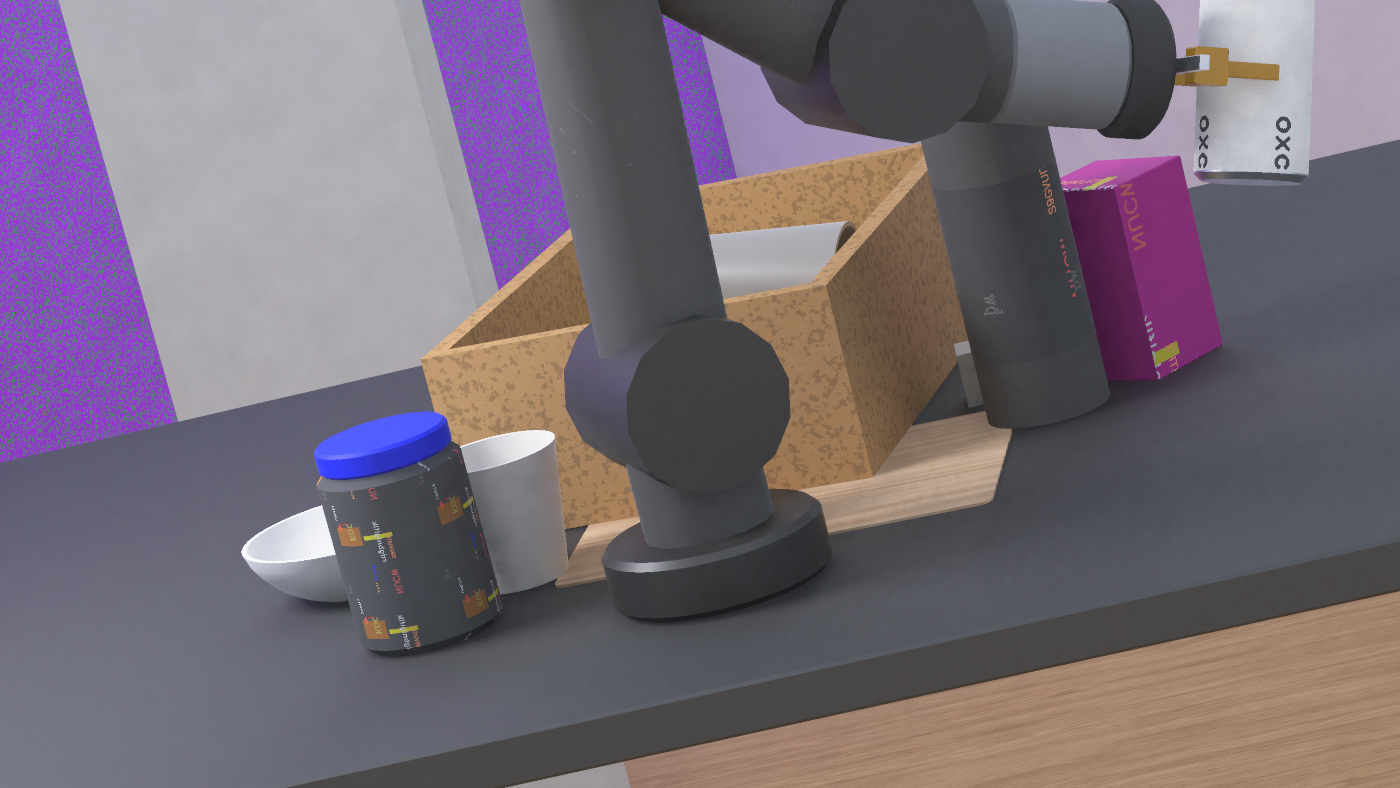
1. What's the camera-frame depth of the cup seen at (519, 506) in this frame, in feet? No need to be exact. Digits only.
8
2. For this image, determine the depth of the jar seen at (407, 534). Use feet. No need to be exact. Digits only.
8
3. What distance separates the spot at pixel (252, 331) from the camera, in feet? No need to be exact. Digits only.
14
